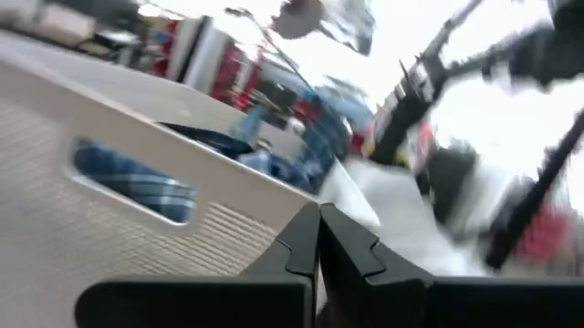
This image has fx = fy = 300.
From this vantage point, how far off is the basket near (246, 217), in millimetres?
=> Depth: 156mm.
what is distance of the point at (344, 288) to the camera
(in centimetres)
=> 7.1cm from the camera.
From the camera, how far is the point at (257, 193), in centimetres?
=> 15.3cm or so.
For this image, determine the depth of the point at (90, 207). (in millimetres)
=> The camera is 164mm from the point at (90, 207).
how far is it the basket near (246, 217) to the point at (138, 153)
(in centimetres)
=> Roughly 6.6cm.
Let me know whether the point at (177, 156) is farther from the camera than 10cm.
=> yes
